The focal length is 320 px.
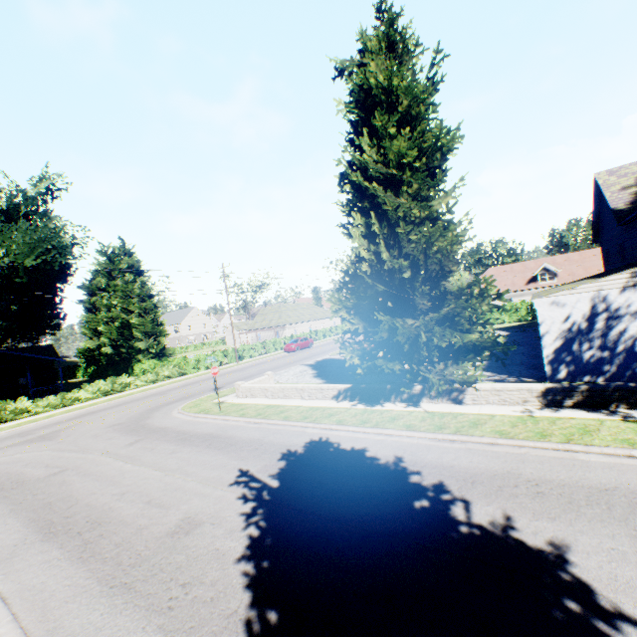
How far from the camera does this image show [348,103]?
42.8 ft

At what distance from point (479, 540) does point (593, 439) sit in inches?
193

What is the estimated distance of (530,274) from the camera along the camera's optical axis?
49125 mm

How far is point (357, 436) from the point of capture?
10.7m

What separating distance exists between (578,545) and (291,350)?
3673 cm

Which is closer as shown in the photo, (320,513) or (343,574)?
(343,574)

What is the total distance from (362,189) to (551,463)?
1087cm

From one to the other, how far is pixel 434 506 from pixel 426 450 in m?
2.56

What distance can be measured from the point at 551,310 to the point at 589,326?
1.37 metres

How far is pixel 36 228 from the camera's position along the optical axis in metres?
21.7

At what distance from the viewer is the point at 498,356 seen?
12.1 m

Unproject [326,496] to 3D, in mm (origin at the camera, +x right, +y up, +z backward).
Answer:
(196, -4123, -7391)

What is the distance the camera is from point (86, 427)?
690 inches

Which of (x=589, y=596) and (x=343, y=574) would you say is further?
(x=343, y=574)

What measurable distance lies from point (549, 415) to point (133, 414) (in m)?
20.4

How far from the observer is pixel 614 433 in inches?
317

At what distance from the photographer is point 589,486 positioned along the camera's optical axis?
20.9ft

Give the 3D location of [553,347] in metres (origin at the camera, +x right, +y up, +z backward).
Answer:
(9.66, -1.20, -13.07)

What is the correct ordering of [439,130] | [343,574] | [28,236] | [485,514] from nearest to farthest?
[343,574] → [485,514] → [439,130] → [28,236]

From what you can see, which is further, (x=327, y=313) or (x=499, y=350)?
(x=327, y=313)

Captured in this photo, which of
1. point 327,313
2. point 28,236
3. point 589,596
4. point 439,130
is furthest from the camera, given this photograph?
point 327,313

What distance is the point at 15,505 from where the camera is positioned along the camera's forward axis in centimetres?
939

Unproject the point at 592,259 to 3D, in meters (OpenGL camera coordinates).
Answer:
(39.25, 8.48, -45.59)
